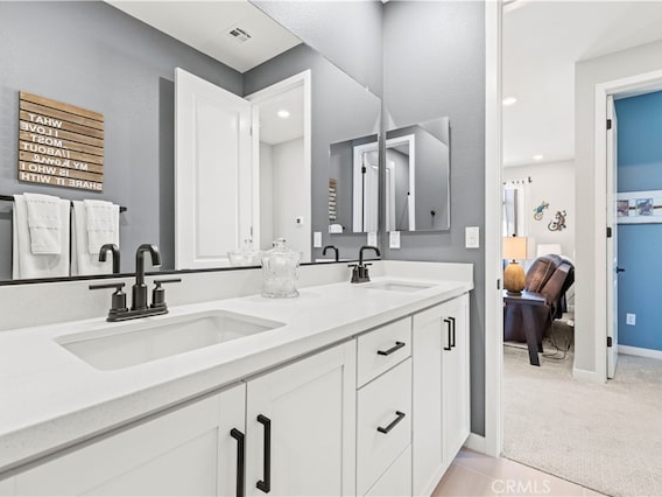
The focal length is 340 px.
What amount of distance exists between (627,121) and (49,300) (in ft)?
15.2

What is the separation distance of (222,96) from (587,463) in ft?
7.97

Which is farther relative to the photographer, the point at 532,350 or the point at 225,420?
the point at 532,350

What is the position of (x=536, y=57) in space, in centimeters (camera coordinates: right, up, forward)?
(184, 170, 301)

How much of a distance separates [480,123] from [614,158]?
192 cm

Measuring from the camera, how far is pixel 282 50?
5.10 feet

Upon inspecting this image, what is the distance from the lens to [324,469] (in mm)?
835

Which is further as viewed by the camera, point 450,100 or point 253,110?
point 450,100

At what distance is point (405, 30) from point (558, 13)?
1.22 m

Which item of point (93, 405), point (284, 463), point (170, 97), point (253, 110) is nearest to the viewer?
point (93, 405)

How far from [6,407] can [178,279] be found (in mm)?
712

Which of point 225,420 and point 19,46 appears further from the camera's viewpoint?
point 19,46

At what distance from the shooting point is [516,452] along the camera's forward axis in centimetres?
181

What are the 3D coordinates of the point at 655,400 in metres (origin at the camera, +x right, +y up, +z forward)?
(2.32, -1.08, 2.39)

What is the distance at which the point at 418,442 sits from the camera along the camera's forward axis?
50.7 inches

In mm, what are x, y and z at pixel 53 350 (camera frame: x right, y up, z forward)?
(-528, -194, 659)

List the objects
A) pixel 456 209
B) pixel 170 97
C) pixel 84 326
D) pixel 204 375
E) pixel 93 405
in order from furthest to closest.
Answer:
pixel 456 209 > pixel 170 97 > pixel 84 326 > pixel 204 375 > pixel 93 405

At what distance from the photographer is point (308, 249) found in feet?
5.66

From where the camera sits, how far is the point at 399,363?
1146mm

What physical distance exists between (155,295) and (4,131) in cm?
51

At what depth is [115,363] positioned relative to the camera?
863 millimetres

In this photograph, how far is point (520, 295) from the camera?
332 centimetres

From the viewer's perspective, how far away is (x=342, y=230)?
203 centimetres
